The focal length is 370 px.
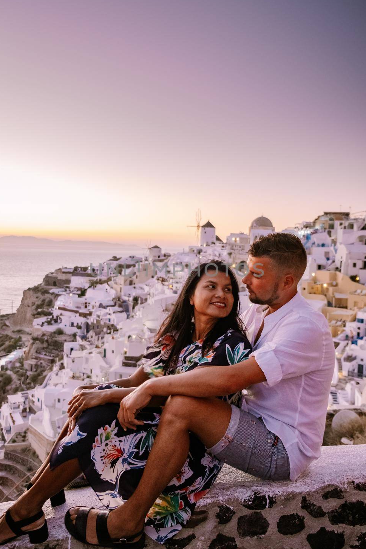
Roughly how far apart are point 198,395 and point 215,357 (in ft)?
0.65

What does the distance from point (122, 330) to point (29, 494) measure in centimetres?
1395

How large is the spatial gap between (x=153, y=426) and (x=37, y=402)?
1241 centimetres

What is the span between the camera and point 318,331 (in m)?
1.31

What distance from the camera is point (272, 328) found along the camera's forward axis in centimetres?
148

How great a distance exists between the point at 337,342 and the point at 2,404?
1292 centimetres

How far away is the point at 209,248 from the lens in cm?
3240

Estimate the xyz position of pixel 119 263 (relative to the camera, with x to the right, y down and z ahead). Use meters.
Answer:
(-5.83, -1.00, 33.69)

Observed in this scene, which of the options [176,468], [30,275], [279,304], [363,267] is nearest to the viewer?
[176,468]

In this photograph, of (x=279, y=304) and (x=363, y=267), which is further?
(x=363, y=267)

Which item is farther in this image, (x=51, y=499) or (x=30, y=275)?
(x=30, y=275)

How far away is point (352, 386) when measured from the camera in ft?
26.7

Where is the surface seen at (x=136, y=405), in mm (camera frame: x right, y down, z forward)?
(-157, 447, 1253)

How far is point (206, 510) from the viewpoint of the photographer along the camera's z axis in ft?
4.21

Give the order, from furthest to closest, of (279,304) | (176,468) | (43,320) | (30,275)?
(30,275) > (43,320) > (279,304) > (176,468)

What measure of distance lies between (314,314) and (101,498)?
3.26ft

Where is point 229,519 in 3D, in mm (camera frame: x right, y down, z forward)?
(164, 859, 1301)

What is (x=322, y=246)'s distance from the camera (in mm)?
23270

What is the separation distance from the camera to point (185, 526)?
4.12 feet

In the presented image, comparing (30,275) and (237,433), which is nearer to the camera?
(237,433)

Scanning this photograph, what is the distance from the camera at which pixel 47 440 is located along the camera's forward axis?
965cm

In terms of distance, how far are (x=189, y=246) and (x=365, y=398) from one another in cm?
2998

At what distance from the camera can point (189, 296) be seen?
1.68 m
